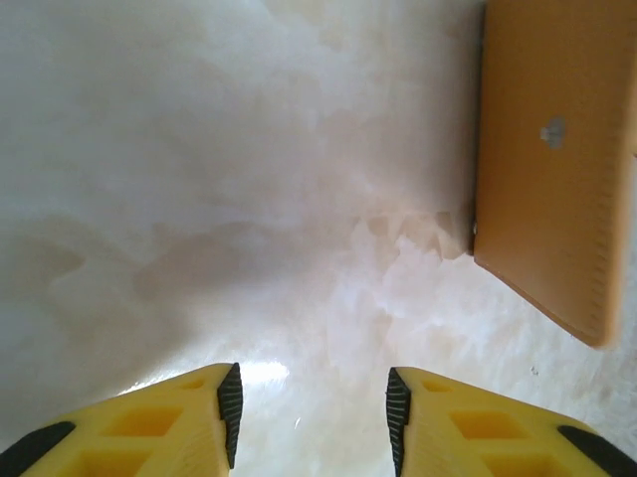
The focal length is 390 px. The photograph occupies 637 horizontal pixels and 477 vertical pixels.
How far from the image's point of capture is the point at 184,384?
0.258 feet

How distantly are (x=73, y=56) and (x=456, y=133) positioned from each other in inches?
5.05

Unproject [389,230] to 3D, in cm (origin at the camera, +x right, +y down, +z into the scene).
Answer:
(2.8, -0.4, 14.1)

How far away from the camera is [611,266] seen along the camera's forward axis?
0.111 metres

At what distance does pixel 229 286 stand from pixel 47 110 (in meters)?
0.058

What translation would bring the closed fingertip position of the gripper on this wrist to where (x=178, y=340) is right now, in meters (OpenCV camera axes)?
(-0.036, -0.008, 0.009)

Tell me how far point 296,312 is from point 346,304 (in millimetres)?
21

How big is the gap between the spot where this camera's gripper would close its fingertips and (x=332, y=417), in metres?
0.056

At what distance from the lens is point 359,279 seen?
136mm

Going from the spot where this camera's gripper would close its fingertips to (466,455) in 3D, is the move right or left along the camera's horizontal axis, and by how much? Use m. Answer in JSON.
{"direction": "right", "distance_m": 0.021}

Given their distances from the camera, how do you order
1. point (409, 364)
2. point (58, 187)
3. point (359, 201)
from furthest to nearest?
point (409, 364), point (359, 201), point (58, 187)

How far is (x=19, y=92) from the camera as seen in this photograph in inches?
2.94

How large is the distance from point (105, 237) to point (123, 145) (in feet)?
0.069

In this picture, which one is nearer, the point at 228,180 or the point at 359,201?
the point at 228,180

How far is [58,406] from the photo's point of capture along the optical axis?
0.291 ft

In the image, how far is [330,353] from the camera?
0.135m

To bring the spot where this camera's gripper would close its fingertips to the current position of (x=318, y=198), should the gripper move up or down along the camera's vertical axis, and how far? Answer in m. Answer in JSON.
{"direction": "up", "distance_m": 0.048}

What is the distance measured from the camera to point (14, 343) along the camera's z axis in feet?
0.268

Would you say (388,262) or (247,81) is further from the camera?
(388,262)

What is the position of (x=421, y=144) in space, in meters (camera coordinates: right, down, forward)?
(0.040, -0.035, 0.142)

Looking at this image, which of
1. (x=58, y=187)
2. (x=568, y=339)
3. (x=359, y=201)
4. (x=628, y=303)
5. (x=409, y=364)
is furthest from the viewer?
(x=628, y=303)

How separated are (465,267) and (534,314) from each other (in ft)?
0.272

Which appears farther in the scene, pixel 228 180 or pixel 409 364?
pixel 409 364

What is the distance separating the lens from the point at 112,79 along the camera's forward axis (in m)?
0.083

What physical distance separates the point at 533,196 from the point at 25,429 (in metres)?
0.159

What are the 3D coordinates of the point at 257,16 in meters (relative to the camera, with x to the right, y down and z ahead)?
(-0.014, -0.057, 0.099)

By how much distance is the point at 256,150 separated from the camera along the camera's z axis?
0.105 meters
